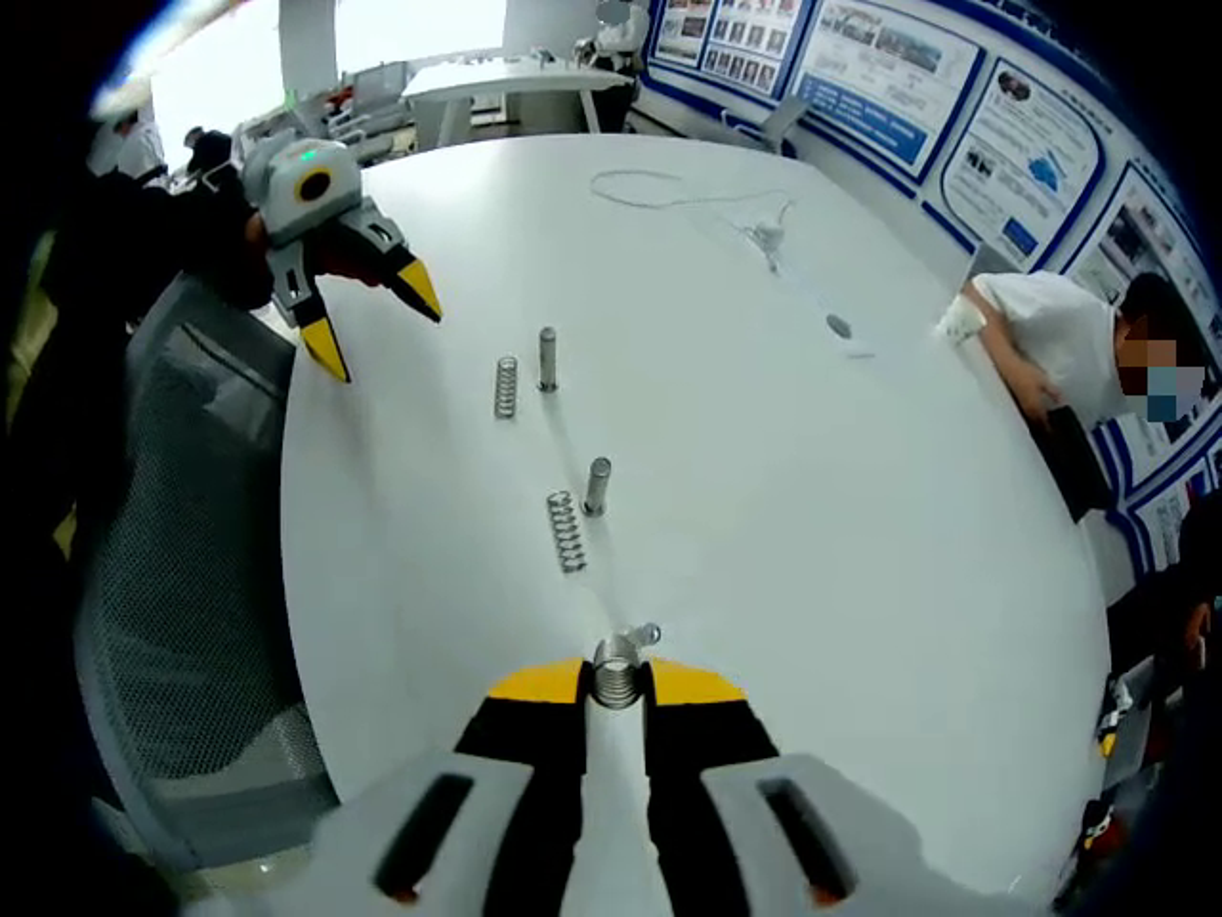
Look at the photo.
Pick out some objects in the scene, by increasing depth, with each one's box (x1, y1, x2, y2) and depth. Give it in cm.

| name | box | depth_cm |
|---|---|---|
| metal pin | [582, 457, 611, 516] | 21.9 |
| metal pin | [538, 327, 558, 392] | 25.8 |
| white desk | [283, 136, 1107, 900] | 30.5 |

